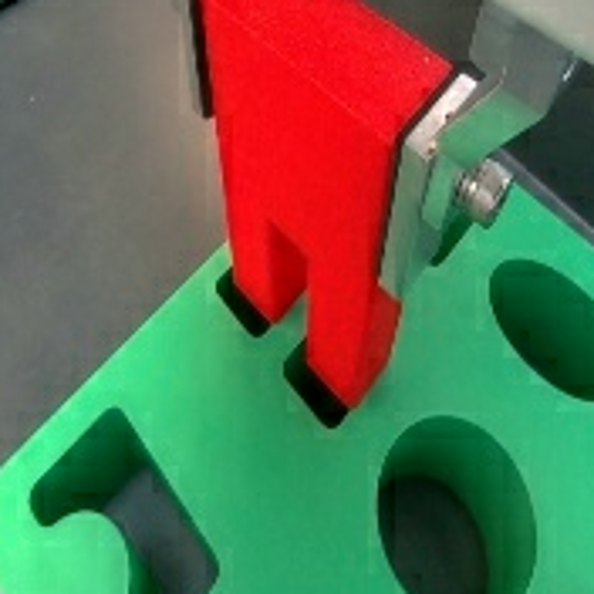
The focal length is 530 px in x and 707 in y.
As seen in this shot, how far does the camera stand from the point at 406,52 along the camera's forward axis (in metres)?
0.119

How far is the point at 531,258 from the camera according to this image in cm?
22.2

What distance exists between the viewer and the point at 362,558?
173 millimetres

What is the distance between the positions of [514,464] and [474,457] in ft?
0.061

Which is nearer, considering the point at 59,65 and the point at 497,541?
the point at 497,541

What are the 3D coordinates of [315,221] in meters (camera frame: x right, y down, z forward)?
(0.005, -0.015, 0.142)

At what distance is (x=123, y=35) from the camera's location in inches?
13.89

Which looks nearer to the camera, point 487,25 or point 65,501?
point 487,25

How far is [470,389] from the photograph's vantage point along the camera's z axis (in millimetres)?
198

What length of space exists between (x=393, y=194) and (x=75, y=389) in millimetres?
188

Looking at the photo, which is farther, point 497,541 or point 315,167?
point 497,541

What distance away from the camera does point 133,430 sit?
0.191m

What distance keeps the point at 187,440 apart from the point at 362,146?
11.1 cm

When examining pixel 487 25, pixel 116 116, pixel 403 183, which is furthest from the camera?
pixel 116 116

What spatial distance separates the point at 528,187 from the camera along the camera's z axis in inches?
12.05

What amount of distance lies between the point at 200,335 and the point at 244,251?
3.6 cm

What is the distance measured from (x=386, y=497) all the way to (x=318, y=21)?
0.158m

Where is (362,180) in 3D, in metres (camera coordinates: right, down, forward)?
(0.015, -0.020, 0.120)

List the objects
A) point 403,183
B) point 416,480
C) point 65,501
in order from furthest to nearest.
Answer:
point 416,480 > point 65,501 > point 403,183

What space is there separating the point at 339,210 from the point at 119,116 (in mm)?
234

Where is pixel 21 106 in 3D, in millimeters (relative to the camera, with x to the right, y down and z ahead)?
(-175, -91, 324)

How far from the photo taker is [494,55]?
0.090 m

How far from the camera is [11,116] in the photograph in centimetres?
32.0
